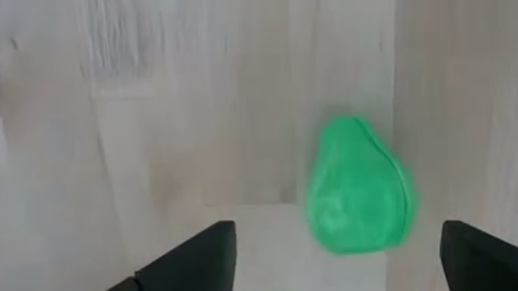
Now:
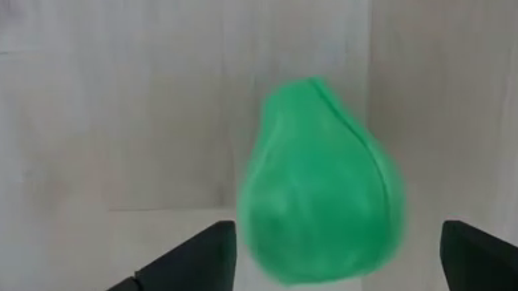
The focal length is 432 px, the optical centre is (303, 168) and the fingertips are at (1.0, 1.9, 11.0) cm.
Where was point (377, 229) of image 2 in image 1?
[399, 222]
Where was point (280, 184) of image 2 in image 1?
[337, 190]
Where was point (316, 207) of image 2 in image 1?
[361, 206]
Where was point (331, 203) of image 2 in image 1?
[370, 203]
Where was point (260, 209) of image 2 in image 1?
[323, 207]
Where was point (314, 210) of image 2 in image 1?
[359, 208]
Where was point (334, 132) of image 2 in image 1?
[371, 154]
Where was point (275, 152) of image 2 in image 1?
[332, 168]
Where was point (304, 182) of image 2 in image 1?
[352, 189]
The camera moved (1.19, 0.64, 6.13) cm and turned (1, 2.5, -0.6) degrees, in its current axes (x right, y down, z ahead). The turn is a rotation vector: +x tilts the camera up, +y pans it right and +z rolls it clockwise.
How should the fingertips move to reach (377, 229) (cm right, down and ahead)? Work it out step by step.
Match in image 1: (399, 222)
Lens distortion: small
Corrected for the turn = (399, 222) rotated by (-1, -2.5, 0.6) degrees = (379, 230)
Disparity in x = 379 - 377 = 2 px, too small to triangulate
Estimated depth: about 11.2 cm
Right of the camera = (x - centre x) * depth / focal length = (377 - 303) * 11.2 / 432 = 1.9 cm
Down from the camera = (y - centre y) * depth / focal length = (229 - 168) * 11.2 / 432 = 1.6 cm
From the fingertips = (right, down, depth) - fingertips = (1.9, 1.6, 11.2) - (1.0, 1.9, 11.0) = (0.9, -0.3, 0.2) cm
Between the fingers? yes
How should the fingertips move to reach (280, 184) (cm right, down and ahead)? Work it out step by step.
Match in image 1: (337, 190)
Lens distortion: small
Corrected for the turn = (337, 190) rotated by (-1, -2.5, 0.6) degrees = (318, 198)
Disparity in x = 318 - 280 = 38 px
Pixels from centre = 318 - 303 = 15 px
Depth = (focal length * move right - pixels from centre * move ahead) / disparity = (432 * 1.19 - 15 * 6.13) / 38 = (514.08 - 91.95) / 38 = 422.13 / 38 = 11.1 cm
Right of the camera = (x - centre x) * depth / focal length = (280 - 303) * 11.1 / 432 = -0.6 cm
Down from the camera = (y - centre y) * depth / focal length = (184 - 168) * 11.1 / 432 = 0.4 cm
From the fingertips = (right, down, depth) - fingertips = (-0.6, 0.4, 11.1) - (1.0, 1.9, 11.0) = (-1.6, -1.5, 0.1) cm
Between the fingers? maybe
